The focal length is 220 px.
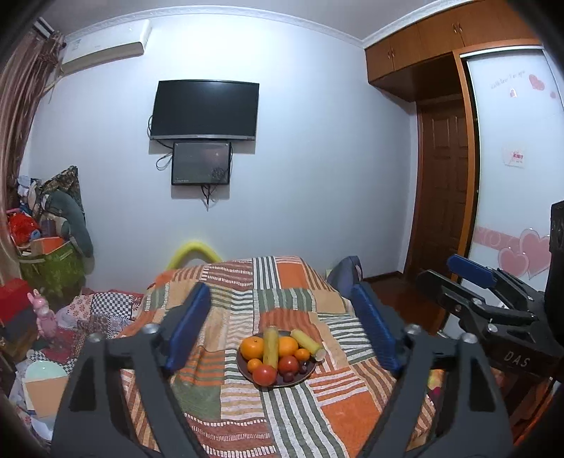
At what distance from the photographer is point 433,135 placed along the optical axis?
1671 millimetres

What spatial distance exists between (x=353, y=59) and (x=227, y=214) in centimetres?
184.7

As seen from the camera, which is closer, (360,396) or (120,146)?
(360,396)

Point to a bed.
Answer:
[282, 415]

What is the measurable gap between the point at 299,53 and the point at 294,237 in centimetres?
157.4

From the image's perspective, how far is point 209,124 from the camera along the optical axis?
1.261 metres

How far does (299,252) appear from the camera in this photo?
176.1 cm

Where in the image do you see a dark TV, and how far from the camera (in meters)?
(204, 110), 1.225 meters

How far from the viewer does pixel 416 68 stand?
111.4 centimetres

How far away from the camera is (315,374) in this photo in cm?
40.9

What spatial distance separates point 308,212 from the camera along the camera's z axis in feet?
5.606

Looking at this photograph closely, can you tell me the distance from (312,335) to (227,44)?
1.900 meters

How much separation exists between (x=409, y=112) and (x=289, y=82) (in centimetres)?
143.8

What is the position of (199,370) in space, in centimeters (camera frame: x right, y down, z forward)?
(-19.5, 33.5, 39.6)

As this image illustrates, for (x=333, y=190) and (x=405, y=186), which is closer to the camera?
(x=333, y=190)

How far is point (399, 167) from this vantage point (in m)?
1.951

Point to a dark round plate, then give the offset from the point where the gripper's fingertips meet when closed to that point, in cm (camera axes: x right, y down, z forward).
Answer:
(278,382), offset (-1.0, 30.5, 25.4)

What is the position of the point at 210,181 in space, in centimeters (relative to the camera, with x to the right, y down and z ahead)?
(-47.3, -29.9, 134.4)

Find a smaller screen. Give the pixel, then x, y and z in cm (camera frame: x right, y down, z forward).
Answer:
[201, 163], at (-52.6, -41.1, 129.7)

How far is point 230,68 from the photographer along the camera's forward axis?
1.256m
